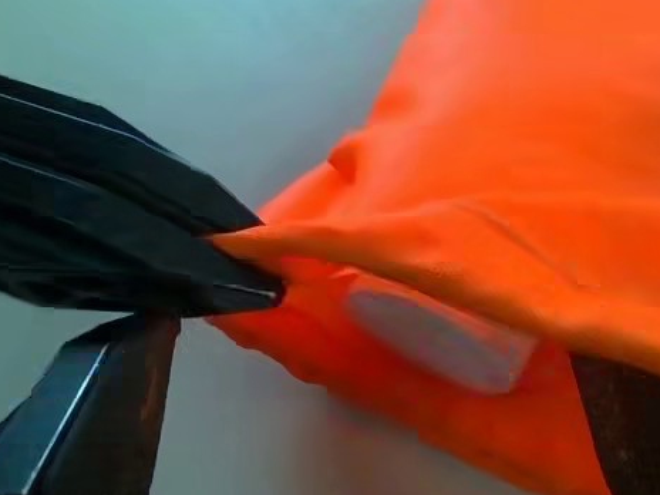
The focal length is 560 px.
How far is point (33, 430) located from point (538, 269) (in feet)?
0.205

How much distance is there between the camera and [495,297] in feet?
0.226

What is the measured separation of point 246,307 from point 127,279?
1.9 cm

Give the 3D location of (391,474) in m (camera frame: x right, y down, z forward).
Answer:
(0.014, 0.049, 0.120)

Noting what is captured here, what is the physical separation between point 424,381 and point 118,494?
2.55 inches

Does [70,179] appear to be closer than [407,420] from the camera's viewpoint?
Yes

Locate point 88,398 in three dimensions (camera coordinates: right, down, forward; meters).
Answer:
(-0.028, 0.018, 0.064)

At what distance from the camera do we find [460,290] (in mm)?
70

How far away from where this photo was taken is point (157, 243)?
0.084m

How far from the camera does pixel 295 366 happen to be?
0.393 feet

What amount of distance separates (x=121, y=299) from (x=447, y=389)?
0.215 feet

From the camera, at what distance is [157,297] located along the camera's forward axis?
0.087m

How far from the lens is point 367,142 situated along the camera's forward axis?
0.123m

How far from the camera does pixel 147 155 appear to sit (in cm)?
9.0

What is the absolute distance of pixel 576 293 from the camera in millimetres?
70

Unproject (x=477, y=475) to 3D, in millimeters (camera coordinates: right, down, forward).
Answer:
(31, 48, 116)

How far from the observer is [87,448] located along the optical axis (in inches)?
2.45

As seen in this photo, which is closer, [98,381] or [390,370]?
[98,381]

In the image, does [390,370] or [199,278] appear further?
[390,370]

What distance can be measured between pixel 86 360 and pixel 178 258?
0.020 m

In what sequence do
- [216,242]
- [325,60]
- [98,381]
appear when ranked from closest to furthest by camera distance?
1. [98,381]
2. [216,242]
3. [325,60]

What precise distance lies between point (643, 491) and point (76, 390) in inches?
2.82

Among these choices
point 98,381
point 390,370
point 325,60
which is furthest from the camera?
point 325,60
